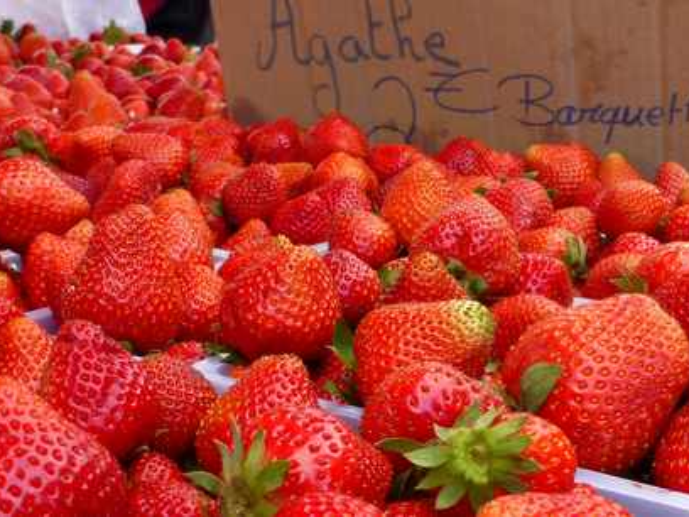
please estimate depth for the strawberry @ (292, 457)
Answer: 31.6 cm
